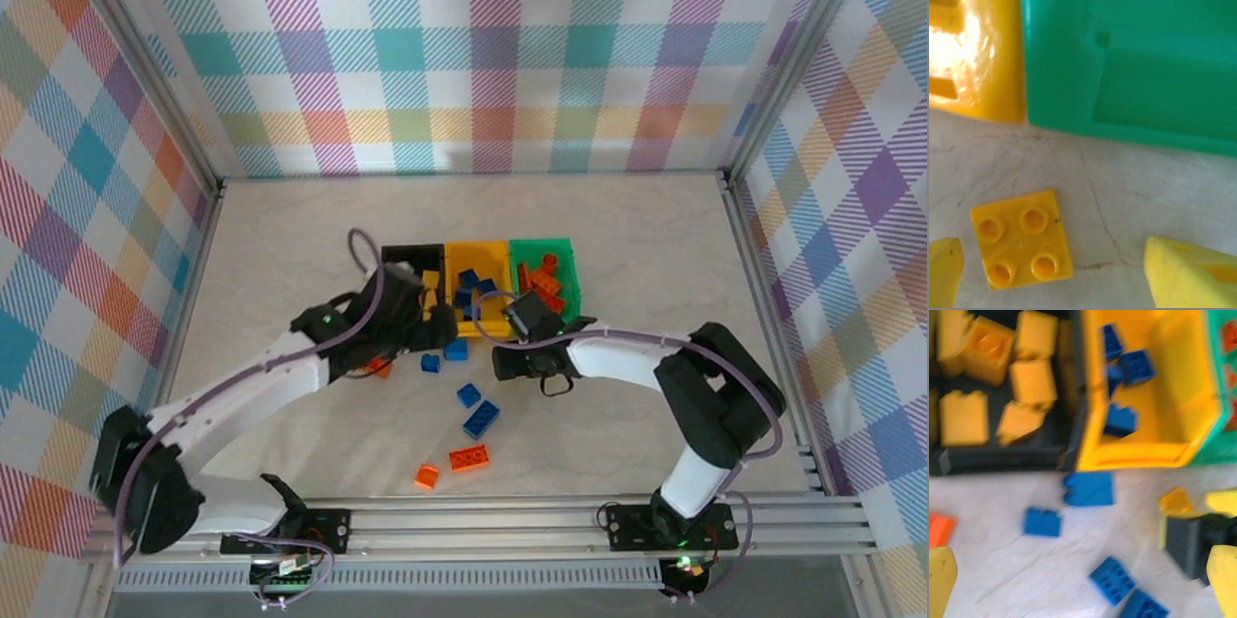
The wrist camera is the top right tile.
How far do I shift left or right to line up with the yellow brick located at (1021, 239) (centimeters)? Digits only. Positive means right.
-1.1
